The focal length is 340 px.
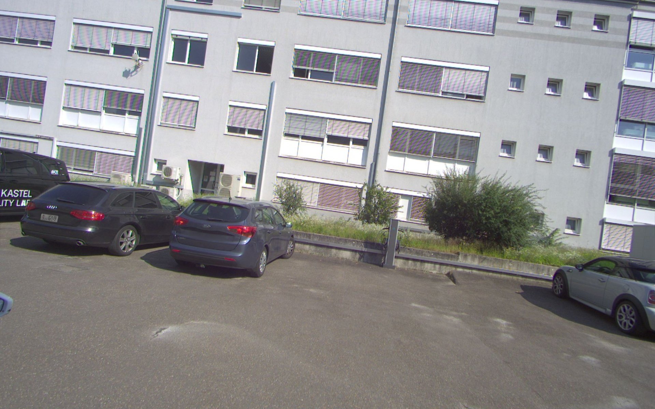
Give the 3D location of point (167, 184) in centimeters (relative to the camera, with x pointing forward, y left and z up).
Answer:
(1679, 806, 142)

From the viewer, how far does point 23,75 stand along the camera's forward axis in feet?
57.0

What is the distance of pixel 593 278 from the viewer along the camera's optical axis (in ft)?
24.9

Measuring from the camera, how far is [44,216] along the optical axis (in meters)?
6.33

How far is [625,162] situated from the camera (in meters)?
18.5

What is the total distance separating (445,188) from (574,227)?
8351 millimetres

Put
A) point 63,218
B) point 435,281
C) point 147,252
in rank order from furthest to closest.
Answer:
point 435,281 → point 147,252 → point 63,218

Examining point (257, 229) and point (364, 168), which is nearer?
point (257, 229)

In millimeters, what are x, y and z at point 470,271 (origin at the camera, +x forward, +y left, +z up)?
(10605, -4456, -1764)

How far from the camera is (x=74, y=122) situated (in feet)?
57.0

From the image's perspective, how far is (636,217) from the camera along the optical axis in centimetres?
1556

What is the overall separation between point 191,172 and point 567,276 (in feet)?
53.2

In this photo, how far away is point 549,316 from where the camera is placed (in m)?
6.99

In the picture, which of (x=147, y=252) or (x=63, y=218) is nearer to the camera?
(x=63, y=218)

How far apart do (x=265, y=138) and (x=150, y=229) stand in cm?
977

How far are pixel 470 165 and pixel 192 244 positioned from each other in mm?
13922

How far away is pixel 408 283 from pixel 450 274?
9.40 ft

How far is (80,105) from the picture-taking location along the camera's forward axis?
56.6ft

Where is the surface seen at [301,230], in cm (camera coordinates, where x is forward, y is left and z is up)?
(1127, 93, -55)

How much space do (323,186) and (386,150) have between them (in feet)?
12.3

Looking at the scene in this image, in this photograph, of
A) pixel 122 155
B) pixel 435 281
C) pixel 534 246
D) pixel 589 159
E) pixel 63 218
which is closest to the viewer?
pixel 63 218

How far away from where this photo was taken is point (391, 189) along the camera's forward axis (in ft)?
53.1
